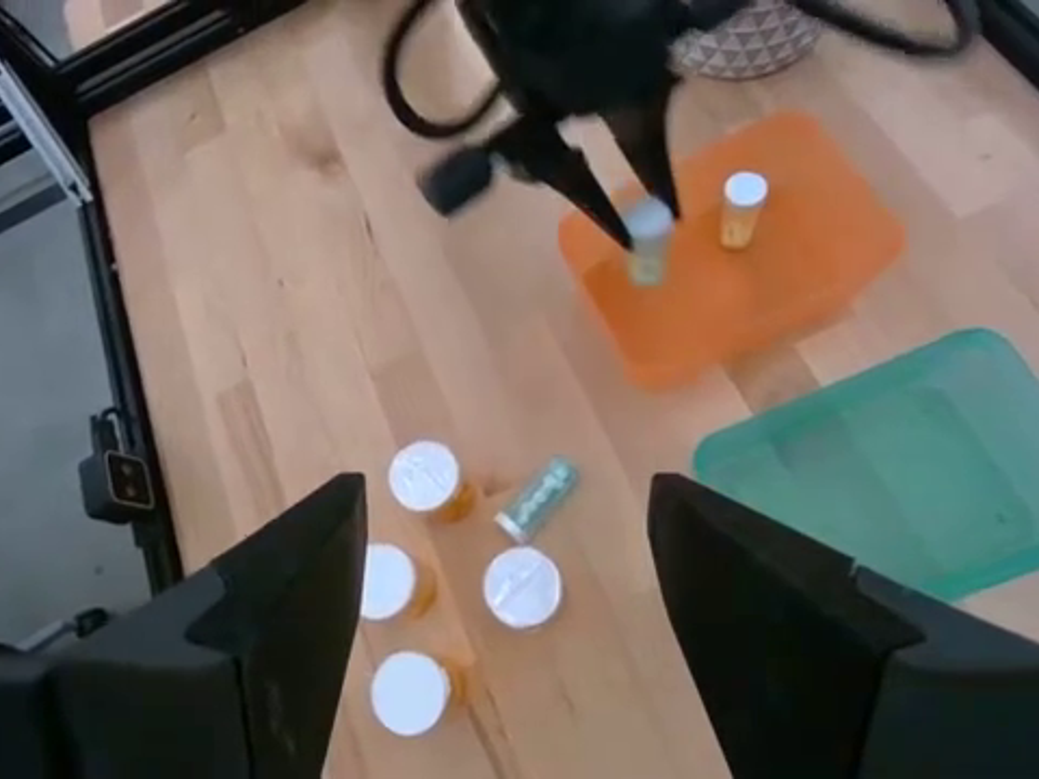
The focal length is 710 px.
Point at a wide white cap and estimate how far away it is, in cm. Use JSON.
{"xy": [408, 691], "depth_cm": 40.5}
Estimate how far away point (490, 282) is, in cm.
55.7
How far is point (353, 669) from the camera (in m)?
0.483
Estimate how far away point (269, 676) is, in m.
0.063
